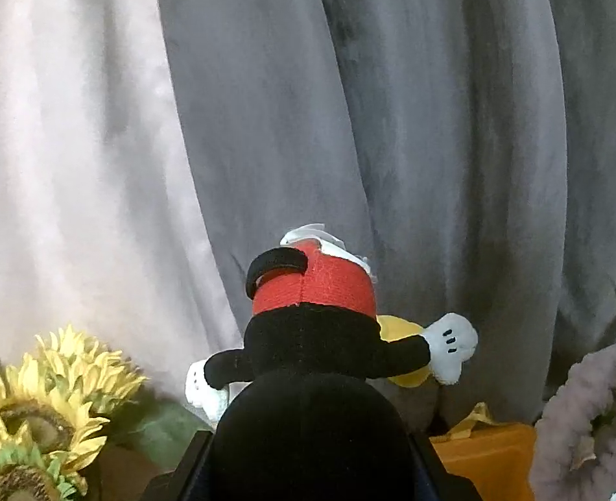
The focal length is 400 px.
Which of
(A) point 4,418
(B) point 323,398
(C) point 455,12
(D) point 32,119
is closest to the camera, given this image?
(B) point 323,398

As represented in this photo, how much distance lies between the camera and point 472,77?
0.34 meters

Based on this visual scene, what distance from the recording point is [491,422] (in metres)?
0.30

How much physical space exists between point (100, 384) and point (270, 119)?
0.23m

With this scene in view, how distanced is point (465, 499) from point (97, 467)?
0.927ft

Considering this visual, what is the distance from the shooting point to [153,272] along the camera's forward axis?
0.31 m

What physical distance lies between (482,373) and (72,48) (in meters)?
0.47

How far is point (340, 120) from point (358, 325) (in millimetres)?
208

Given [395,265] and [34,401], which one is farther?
[395,265]

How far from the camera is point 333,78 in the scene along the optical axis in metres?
0.28

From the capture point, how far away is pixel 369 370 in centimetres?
11.6

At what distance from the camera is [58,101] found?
265 mm

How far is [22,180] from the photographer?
0.943 feet

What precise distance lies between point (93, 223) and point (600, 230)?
0.48m

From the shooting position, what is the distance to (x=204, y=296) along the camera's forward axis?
1.232 feet

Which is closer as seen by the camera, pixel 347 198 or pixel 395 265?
pixel 347 198

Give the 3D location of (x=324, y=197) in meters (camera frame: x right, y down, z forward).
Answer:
(0.012, -0.040, 0.302)

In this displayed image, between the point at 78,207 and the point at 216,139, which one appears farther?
the point at 216,139

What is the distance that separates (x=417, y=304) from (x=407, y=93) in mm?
185

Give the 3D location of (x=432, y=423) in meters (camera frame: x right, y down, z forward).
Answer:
(0.138, 0.183, 0.389)

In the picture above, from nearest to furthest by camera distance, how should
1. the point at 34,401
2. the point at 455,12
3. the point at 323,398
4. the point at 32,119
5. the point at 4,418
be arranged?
the point at 323,398
the point at 4,418
the point at 34,401
the point at 32,119
the point at 455,12

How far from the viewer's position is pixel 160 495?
0.07 m

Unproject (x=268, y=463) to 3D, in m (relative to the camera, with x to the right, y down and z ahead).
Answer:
(-0.010, 0.051, 0.086)
